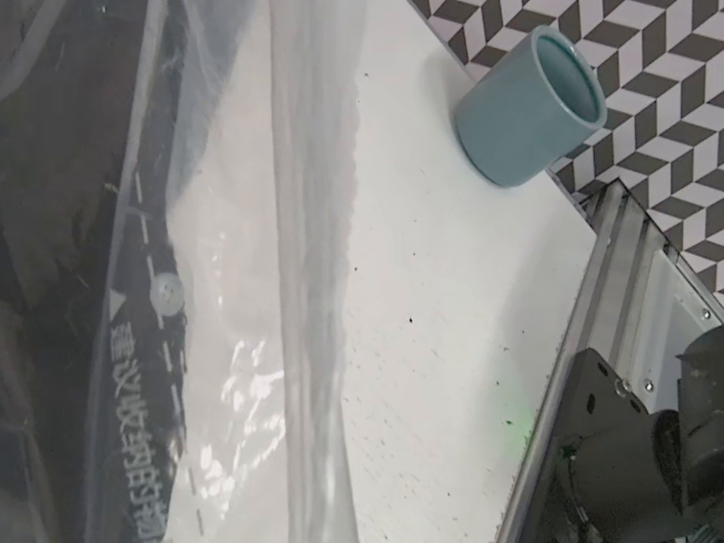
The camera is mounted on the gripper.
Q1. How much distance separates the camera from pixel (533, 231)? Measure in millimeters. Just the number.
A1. 507

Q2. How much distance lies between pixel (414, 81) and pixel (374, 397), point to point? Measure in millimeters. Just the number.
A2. 241

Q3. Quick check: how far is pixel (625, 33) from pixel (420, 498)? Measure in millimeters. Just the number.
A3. 415

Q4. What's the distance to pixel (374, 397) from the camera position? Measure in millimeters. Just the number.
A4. 334

